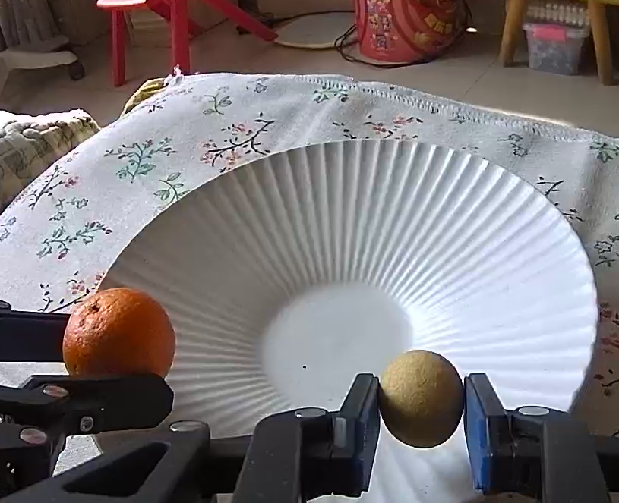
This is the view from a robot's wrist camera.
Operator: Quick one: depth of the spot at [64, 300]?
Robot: 30.5 cm
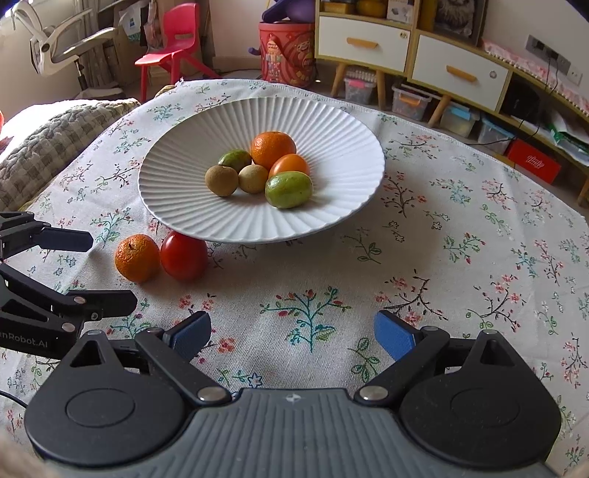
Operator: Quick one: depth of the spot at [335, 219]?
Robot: 16.6 cm
